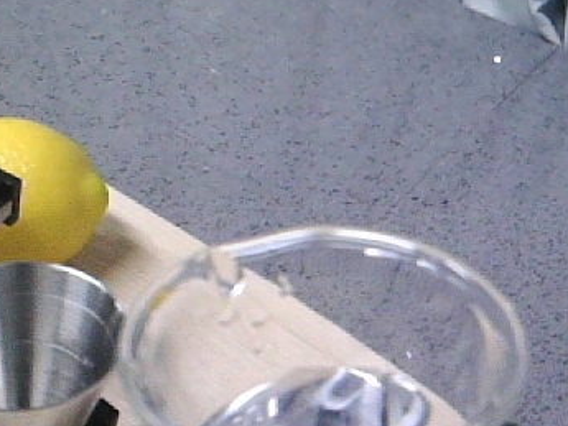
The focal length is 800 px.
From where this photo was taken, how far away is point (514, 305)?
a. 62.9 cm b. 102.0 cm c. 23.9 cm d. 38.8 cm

d. 38.8 cm

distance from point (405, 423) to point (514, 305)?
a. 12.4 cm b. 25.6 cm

b. 25.6 cm

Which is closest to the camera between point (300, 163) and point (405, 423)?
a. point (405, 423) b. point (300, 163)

a. point (405, 423)

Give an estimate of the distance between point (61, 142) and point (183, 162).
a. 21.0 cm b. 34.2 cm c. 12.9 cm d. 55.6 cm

c. 12.9 cm

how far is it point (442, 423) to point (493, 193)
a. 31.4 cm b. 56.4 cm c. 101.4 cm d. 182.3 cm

a. 31.4 cm

